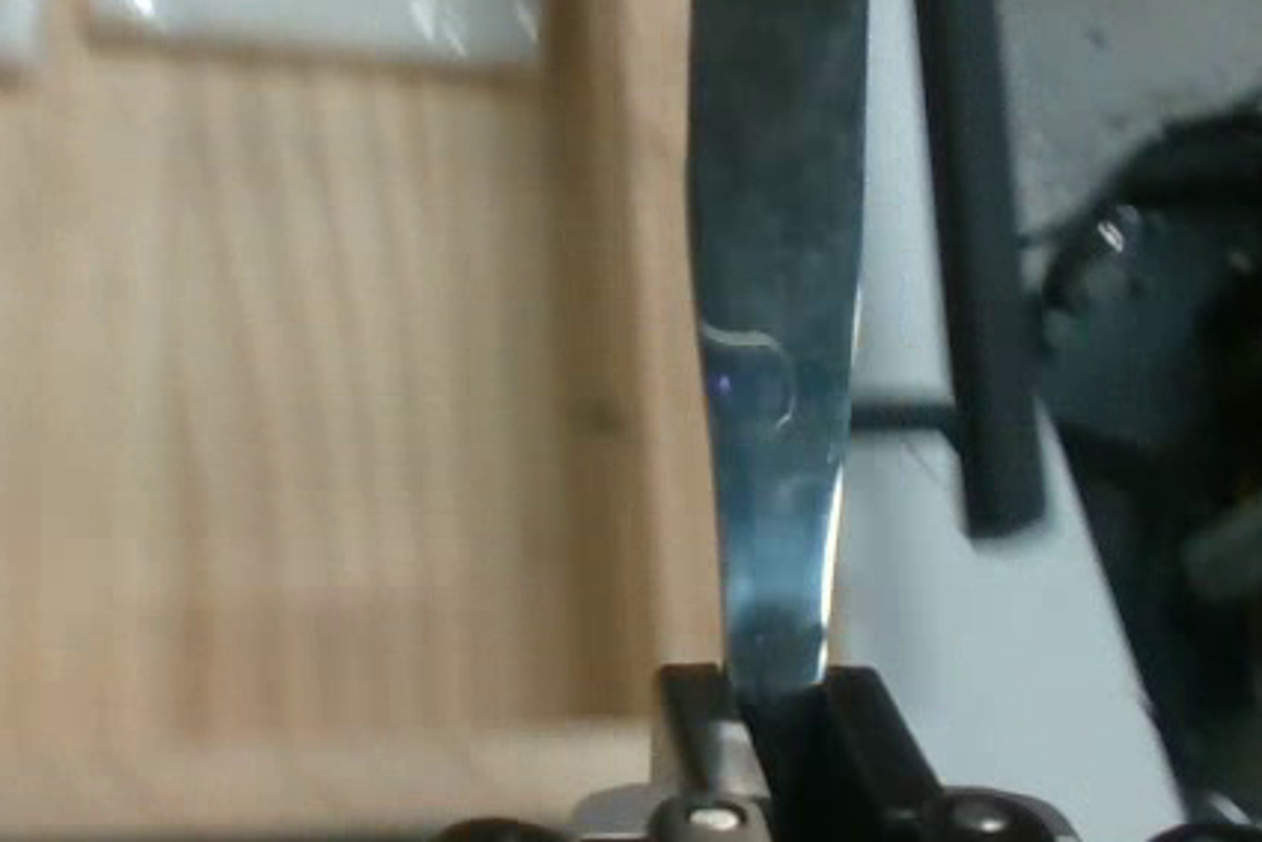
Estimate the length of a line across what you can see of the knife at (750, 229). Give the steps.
True size ≈ 1.6 cm
Opposite edges: (688, 228), (860, 233)
Size in pixels = sqrt((860 - 688)^2 + (233 - 228)^2) = 172 px
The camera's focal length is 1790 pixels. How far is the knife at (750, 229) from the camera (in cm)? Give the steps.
Distance = focal length * true size / size in pixels = 1790 * 1.6 / 172 = 16.7 cm
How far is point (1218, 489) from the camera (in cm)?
82.1
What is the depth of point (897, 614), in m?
0.421
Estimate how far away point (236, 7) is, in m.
0.446
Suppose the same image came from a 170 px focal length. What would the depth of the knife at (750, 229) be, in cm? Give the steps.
Distance = focal length * true size / size in pixels = 170 * 1.6 / 172 = 1.6 cm
